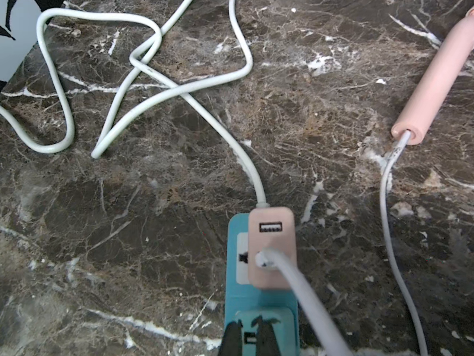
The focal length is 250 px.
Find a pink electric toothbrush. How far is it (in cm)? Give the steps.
Position in the image: (424, 103)
Edges: (442, 44), (466, 59)
Span in pixels = √((466 - 442)² + (59 - 44)²) = 28 px
True span ≈ 2.4 cm
Distance = focal length × true span / span in pixels = 250 × 2.4 / 28 = 21.4 cm
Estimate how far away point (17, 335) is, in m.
0.22
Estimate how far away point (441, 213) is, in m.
0.20
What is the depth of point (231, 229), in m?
0.19
